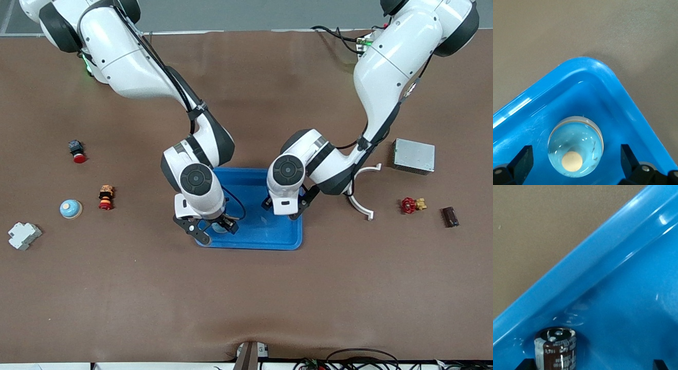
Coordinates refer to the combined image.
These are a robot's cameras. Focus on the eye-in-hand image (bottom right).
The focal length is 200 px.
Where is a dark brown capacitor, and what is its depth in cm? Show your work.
Location: (557, 368)
Edges: (536, 364), (576, 364)
Size in pixels = 576 - 536 = 40 px
Physical size ≈ 2.8 cm
Depth = focal length * physical size / size in pixels = 200 * 2.8 / 40 = 14.0 cm
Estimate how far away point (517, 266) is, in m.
0.153
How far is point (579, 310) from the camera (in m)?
0.149
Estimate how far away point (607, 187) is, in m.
0.128
